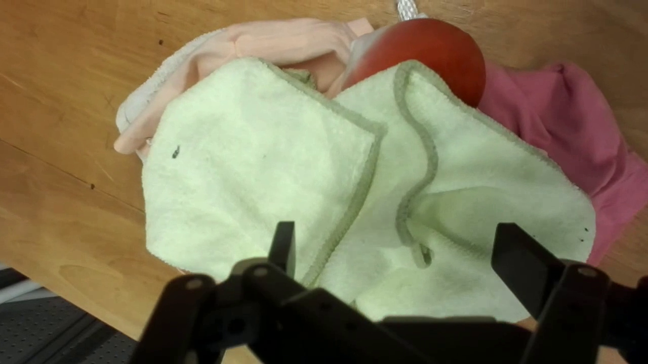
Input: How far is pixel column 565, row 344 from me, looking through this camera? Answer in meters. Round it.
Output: 0.08 meters
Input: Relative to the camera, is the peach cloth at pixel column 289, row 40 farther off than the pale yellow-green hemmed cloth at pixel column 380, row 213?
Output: yes
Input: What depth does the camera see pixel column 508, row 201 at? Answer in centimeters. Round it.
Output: 20 centimeters
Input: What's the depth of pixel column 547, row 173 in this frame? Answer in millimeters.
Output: 192 millimeters
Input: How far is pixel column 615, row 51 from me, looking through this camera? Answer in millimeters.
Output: 244 millimeters
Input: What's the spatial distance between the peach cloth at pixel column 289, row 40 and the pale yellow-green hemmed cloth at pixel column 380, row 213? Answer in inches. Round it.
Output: 6 inches
